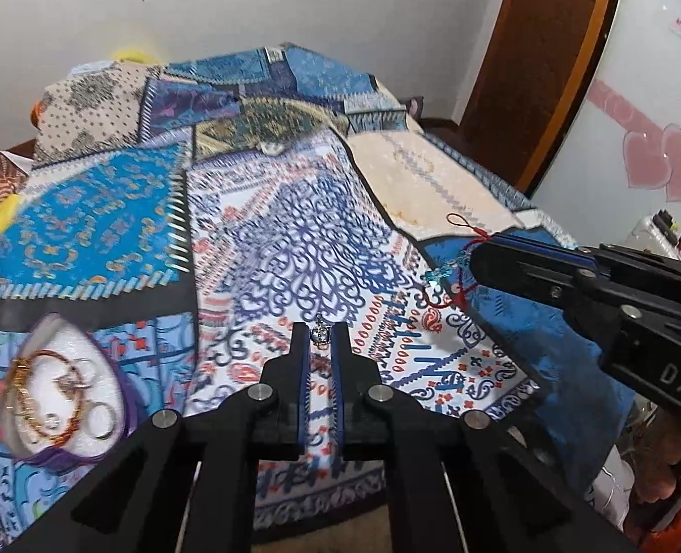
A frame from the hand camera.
is the camera less than 100 mm away from pixel <127, 216>
[A] Yes
[B] No
Answer: B
At what distance from the camera does pixel <259, 106> appear?
[A] 276 mm
[B] 425 mm
Answer: B
Pixel <122, 290> or pixel <480, 178>, which one's closer?
[A] pixel <122, 290>
[B] pixel <480, 178>
Answer: A
What's the camera depth reading for pixel <436, 2>?
[A] 1199 mm
[B] 2043 mm
Answer: A
i need the depth for pixel <410, 278>
[A] 196 mm
[B] 934 mm
[C] 428 mm
[D] 2038 mm
Answer: A
